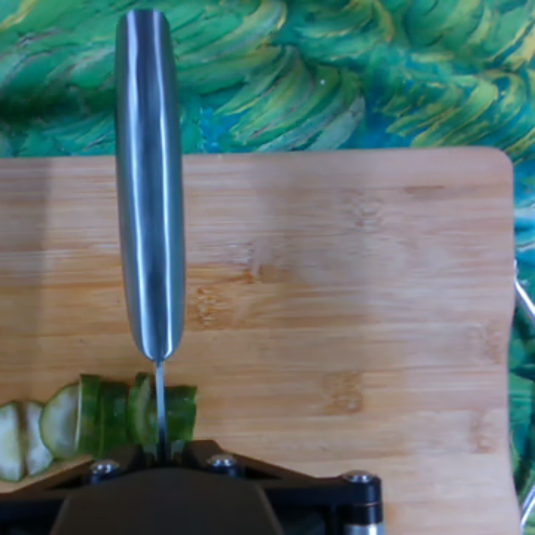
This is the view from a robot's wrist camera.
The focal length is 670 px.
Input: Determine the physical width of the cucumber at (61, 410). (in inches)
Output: 0.6 inches.
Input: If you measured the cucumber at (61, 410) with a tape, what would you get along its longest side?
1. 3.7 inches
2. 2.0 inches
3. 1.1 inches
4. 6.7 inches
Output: 3
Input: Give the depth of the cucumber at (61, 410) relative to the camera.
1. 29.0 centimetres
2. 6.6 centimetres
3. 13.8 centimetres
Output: 1
